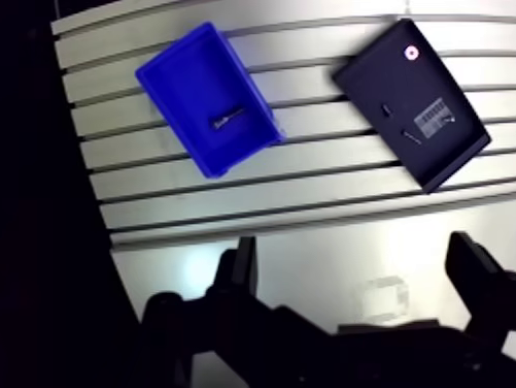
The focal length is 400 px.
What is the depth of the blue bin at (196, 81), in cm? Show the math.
Actual size ≈ 10.5 cm
Opposite edges: (172, 128), (250, 76)
Size in pixels = √((250 - 172)² + (128 - 76)²) = 94 px
Depth = focal length · actual size / size in pixels = 400 · 10.5 / 94 = 44.7 cm
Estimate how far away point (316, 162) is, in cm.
53.4
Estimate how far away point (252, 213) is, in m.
0.567
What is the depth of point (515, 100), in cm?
50.1
